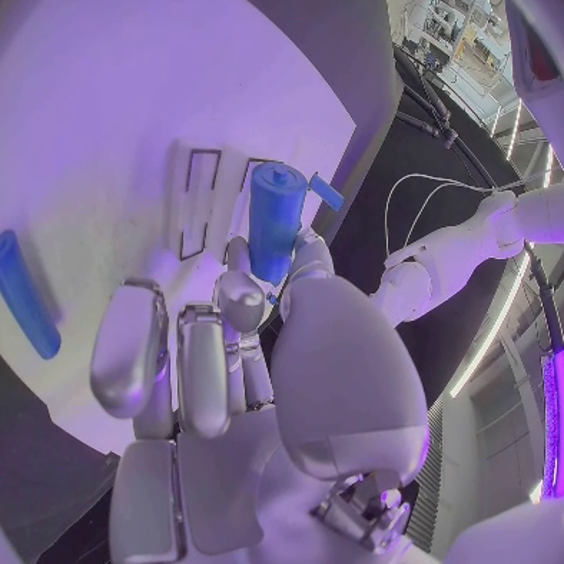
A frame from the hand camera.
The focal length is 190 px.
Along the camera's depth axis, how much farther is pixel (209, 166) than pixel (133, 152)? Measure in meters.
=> 0.031
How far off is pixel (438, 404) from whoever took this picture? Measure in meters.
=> 1.350
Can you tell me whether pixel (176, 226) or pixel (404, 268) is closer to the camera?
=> pixel (176, 226)
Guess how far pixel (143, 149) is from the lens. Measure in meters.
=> 0.066
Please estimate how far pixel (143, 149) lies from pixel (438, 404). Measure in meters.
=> 2.248
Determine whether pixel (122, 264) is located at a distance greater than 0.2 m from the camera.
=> Nope.
